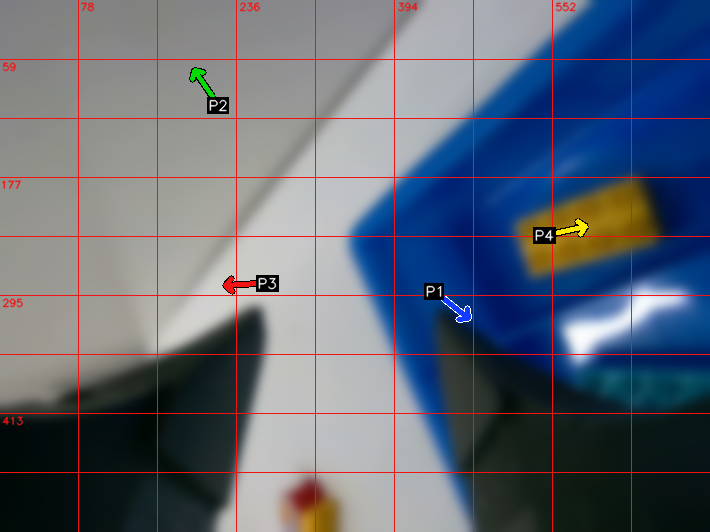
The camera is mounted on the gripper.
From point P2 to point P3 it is 34.1cm.
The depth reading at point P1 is 28.0cm.
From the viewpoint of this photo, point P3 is 57.5cm away.
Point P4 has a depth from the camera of 21.7cm.
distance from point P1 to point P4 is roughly 9.4cm
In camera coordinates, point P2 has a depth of 28.0cm.
